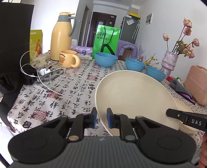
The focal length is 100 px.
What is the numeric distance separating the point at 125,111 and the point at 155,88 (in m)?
0.102

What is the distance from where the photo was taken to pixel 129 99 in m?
0.222

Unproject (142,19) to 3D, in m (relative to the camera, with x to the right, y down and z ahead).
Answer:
(1.266, -2.114, 2.297)

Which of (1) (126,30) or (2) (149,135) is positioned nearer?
(2) (149,135)

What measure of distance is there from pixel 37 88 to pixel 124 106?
0.279 m

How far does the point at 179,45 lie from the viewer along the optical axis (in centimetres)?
55.7

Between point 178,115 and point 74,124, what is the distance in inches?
7.58

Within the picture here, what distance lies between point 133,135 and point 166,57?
843 mm

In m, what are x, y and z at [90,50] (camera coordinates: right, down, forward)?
(-0.097, -0.283, 0.727)

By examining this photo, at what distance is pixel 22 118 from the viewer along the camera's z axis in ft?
0.542

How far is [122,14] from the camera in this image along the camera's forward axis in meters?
3.721

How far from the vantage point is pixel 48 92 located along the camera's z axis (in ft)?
0.901

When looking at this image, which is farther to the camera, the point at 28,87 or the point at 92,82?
the point at 92,82

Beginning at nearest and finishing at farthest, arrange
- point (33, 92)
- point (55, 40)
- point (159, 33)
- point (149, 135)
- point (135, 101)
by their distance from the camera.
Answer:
point (149, 135), point (135, 101), point (33, 92), point (55, 40), point (159, 33)

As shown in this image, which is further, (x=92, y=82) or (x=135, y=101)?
(x=92, y=82)

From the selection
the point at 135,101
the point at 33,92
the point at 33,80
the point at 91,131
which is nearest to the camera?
the point at 91,131

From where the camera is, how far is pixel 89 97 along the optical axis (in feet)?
0.995

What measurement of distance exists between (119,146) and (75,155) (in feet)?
0.088

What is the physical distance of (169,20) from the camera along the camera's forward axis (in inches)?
40.94

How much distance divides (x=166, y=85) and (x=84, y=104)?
58.8cm

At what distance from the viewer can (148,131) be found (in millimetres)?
61

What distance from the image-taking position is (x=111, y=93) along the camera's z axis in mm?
208

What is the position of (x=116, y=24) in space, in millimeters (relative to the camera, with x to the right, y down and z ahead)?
(691, -3073, 4051)
